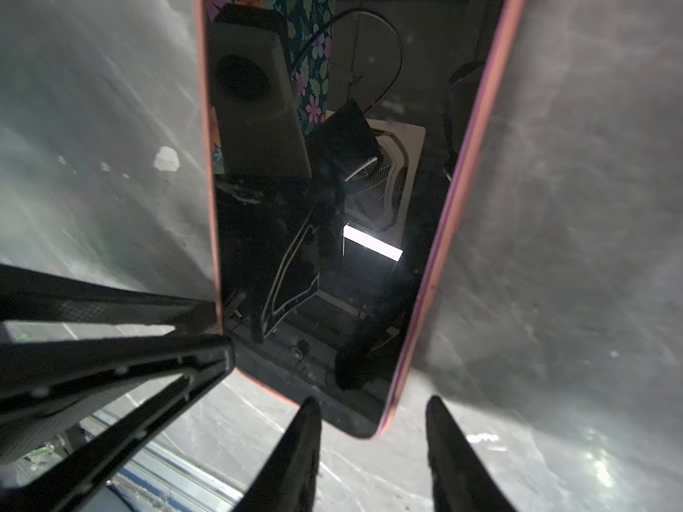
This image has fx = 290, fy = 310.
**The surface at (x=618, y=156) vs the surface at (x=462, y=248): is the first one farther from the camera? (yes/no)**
No

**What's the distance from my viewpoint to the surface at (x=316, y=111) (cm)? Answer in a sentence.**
The camera's distance to the surface at (x=316, y=111) comes out to 8.0 centimetres.

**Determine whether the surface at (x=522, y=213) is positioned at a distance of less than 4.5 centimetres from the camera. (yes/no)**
No

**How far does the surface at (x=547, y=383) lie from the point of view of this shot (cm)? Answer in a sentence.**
Looking through the camera, the surface at (x=547, y=383) is about 8.2 centimetres away.

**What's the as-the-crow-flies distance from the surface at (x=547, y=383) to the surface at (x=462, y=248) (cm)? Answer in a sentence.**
The real-world distance between the surface at (x=547, y=383) and the surface at (x=462, y=248) is approximately 4.8 centimetres.

